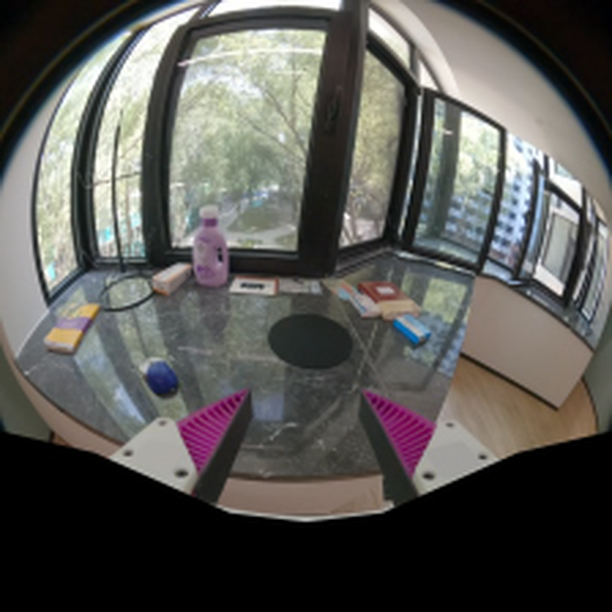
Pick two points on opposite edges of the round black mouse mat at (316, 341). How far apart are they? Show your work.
Actual span ≈ 21.5 cm
Edges: (269, 341), (351, 341)
Apparent span = 351 - 269 = 82 px
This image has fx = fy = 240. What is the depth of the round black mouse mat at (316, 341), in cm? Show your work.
Distance from the camera = focal length · actual span / apparent span = 240 · 21.5 / 82 = 62.9 cm
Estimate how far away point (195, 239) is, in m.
0.714
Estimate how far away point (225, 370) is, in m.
0.490
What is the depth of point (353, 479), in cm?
32.8
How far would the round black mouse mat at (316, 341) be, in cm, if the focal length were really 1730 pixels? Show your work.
Distance from the camera = focal length · actual span / apparent span = 1730 · 21.5 / 82 = 453.6 cm
